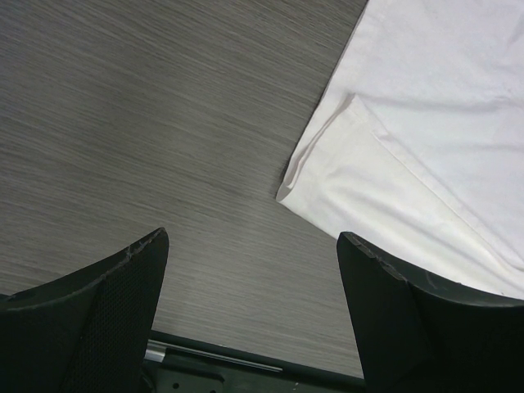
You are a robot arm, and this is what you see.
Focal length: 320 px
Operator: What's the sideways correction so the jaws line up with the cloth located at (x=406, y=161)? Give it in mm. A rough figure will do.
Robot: Right 171 millimeters.
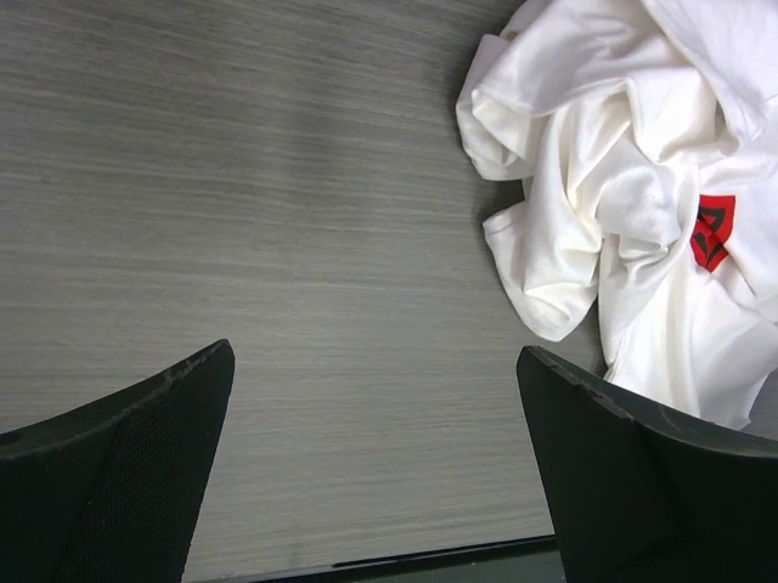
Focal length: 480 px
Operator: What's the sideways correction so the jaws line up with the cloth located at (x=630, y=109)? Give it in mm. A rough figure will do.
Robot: Right 126 millimeters.
